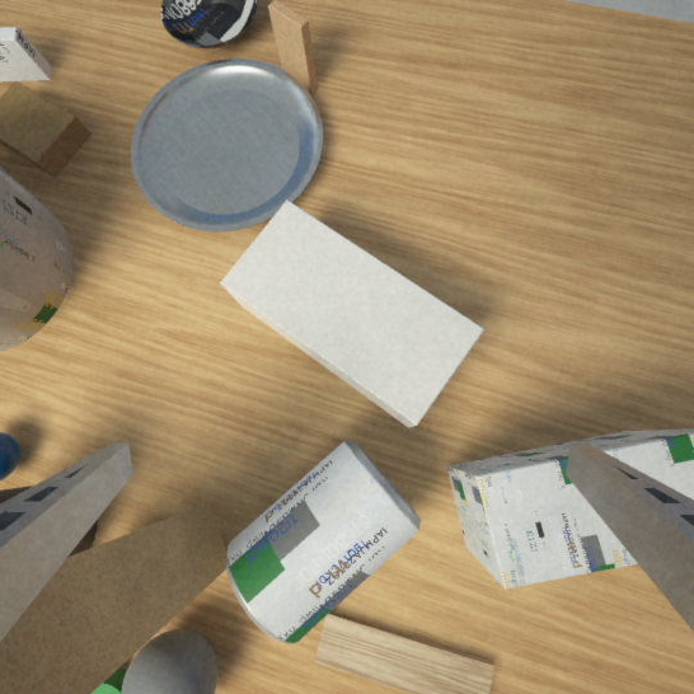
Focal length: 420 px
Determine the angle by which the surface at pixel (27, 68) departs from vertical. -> about 0°
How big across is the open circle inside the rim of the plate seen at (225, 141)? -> about 16 centimetres
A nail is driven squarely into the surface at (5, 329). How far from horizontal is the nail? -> about 6°
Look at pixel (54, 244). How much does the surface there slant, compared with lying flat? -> about 84°
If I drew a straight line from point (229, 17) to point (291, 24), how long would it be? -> about 12 centimetres
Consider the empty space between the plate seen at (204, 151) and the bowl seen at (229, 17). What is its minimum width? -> about 1 centimetre
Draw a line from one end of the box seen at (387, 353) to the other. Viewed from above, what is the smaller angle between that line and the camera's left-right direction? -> about 36°
